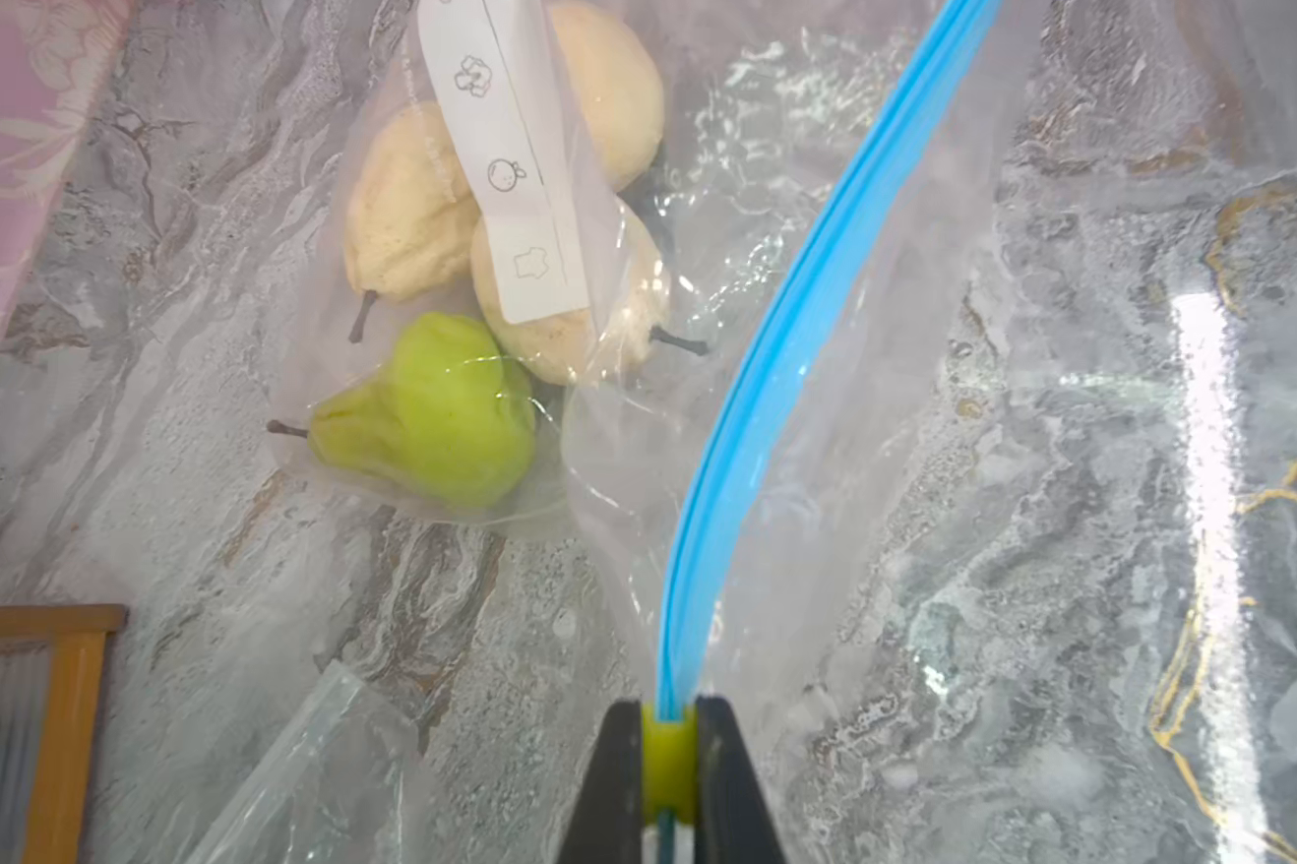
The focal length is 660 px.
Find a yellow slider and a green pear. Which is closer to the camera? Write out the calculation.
Yellow slider: at (667, 760), depth ≈ 8.6 cm
Green pear: at (438, 410), depth ≈ 23.0 cm
Comparison: 8.6 < 23.0
Answer: yellow slider
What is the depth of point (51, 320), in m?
0.39
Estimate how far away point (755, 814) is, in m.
0.07
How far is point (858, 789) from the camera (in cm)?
21.9
